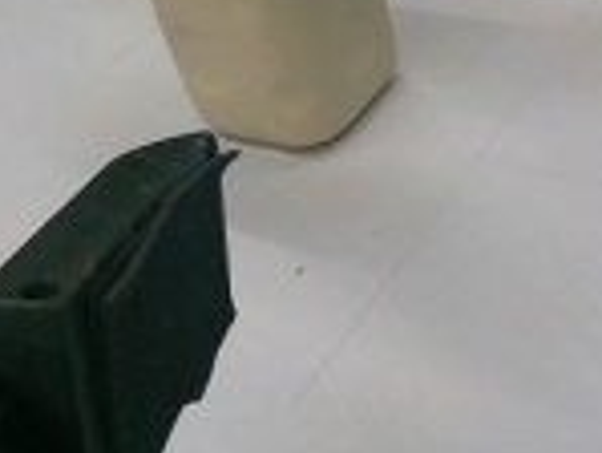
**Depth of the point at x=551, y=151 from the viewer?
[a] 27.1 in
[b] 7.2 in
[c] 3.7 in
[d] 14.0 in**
d

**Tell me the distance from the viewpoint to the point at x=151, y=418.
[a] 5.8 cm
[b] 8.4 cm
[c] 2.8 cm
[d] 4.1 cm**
b

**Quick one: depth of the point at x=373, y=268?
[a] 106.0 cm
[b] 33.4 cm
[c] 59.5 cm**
b

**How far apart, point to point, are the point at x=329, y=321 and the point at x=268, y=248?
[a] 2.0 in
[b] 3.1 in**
a

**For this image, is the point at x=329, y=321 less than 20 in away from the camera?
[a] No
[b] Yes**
b

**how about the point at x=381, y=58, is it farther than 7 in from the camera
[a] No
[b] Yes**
b

